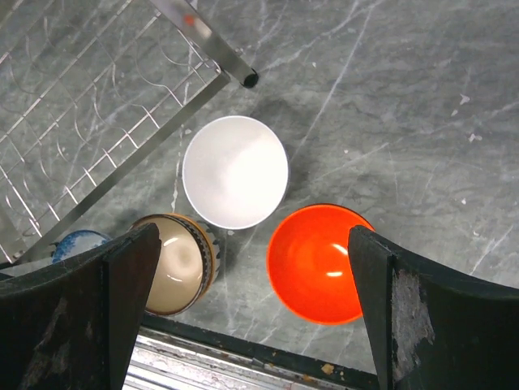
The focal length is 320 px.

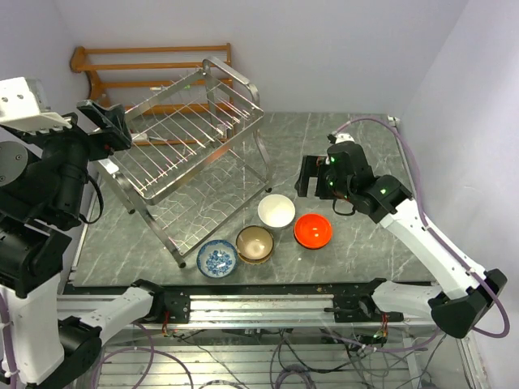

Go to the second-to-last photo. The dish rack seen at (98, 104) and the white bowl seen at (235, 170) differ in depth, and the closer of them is the white bowl.
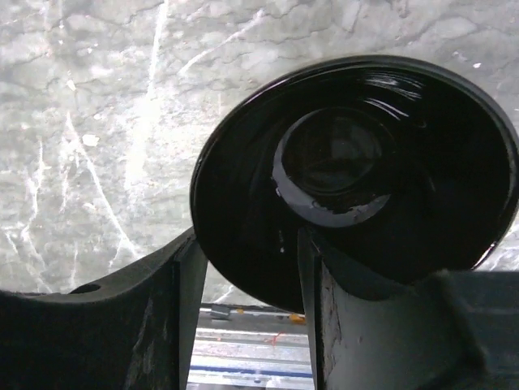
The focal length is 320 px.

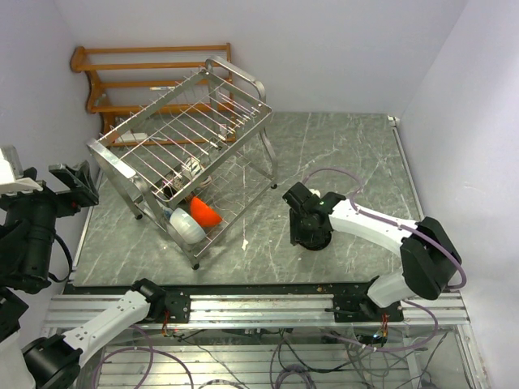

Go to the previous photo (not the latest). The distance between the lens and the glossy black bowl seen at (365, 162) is 14.9 cm.
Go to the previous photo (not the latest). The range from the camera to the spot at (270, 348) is 27.4 cm.
